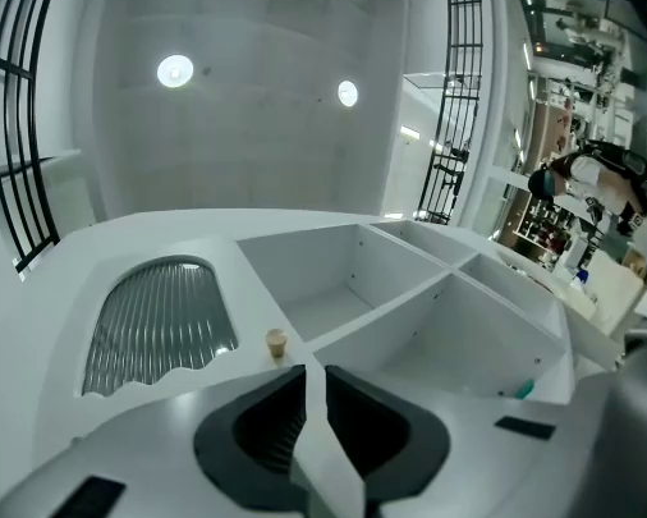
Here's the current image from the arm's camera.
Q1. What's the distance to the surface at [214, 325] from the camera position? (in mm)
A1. 195 mm.

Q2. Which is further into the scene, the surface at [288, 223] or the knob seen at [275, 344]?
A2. The surface at [288, 223].

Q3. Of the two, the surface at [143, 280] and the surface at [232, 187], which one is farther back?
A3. The surface at [232, 187].

